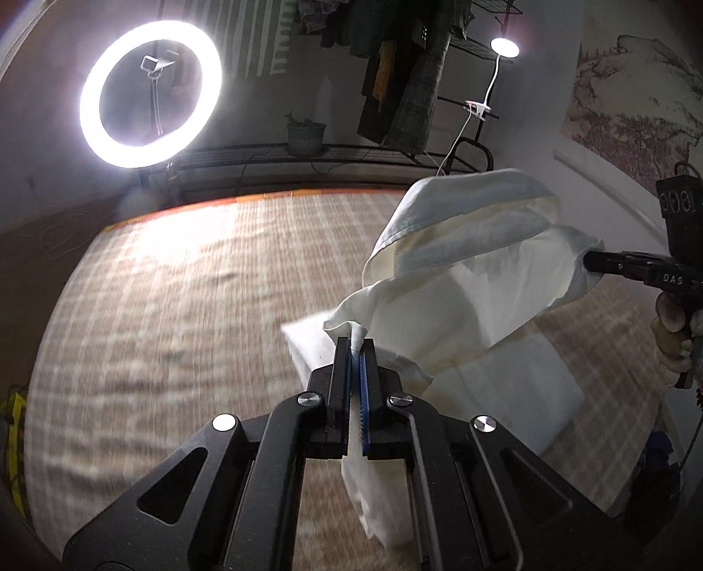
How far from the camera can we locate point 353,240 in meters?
0.377

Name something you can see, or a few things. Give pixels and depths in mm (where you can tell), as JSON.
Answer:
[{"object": "beige plaid bed cover", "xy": [184, 307], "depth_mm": 262}, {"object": "small white cotton shirt", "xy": [475, 281]}]

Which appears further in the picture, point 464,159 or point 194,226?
point 464,159

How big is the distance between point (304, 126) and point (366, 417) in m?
1.030

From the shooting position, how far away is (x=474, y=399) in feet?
0.667

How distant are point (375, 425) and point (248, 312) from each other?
0.231 m

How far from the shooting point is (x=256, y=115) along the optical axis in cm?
112.7

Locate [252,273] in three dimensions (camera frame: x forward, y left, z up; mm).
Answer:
(311, 124, 4)

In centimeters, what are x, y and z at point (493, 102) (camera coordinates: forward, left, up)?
(132.4, -92.0, 115.8)

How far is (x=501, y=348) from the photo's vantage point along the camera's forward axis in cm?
24.2

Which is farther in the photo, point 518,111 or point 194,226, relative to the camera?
point 518,111

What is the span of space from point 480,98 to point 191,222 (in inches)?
69.86

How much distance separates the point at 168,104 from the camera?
0.903 feet

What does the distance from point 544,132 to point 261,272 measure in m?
1.559

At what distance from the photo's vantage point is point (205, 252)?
334mm

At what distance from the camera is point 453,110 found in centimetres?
135.3

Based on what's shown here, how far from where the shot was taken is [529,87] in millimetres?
1006

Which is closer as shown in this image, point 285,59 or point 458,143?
point 285,59
